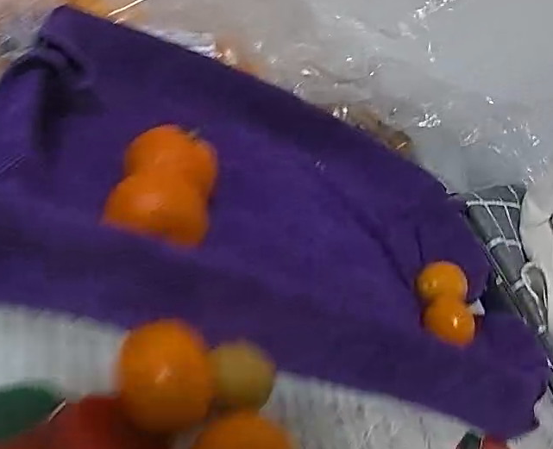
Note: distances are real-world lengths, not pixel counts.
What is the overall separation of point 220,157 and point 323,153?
0.353 feet

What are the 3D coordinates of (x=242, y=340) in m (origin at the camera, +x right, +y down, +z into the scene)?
(-0.013, 0.044, 0.198)

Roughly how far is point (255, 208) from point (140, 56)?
124 millimetres

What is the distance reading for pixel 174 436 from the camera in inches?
6.49

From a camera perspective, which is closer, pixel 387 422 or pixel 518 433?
pixel 387 422

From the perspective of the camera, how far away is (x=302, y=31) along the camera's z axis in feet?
1.392

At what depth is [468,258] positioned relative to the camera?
38.9cm

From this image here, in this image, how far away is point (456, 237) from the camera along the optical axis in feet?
1.341

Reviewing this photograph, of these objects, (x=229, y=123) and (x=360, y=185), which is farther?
(x=360, y=185)

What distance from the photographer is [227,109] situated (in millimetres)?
357

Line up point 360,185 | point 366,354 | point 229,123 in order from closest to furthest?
point 366,354 < point 229,123 < point 360,185

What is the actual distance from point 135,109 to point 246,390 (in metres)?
0.195

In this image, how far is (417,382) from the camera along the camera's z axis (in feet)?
0.825

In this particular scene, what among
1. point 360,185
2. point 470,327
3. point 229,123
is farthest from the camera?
point 360,185

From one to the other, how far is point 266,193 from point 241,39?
0.143m

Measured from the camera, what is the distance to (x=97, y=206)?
0.218 metres

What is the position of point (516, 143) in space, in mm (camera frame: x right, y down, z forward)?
(228, -85, 460)

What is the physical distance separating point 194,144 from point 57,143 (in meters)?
0.065

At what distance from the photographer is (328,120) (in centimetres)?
39.3

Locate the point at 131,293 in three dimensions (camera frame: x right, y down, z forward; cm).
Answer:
(-4.9, 2.3, 17.5)

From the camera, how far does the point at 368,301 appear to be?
0.297m

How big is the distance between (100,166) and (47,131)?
0.106ft

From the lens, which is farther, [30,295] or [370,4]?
[370,4]
